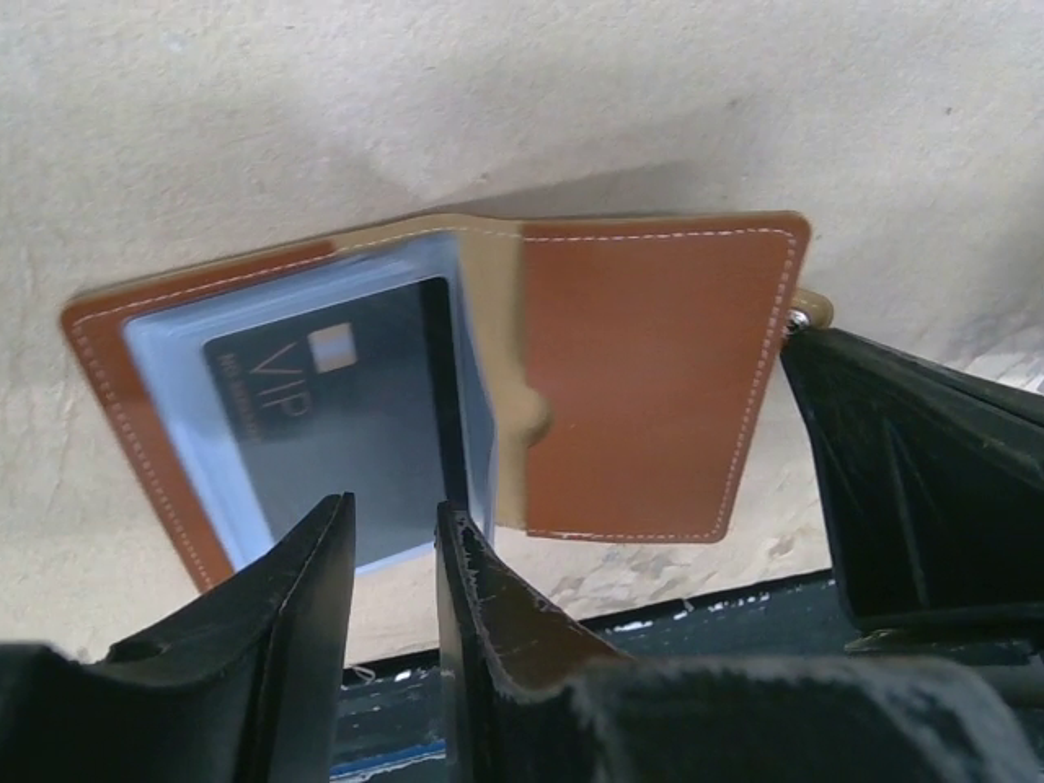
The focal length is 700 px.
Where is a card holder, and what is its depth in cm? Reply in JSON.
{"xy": [586, 346], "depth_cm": 16.1}
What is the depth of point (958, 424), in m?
0.158
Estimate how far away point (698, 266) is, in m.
0.146
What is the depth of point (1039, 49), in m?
0.177
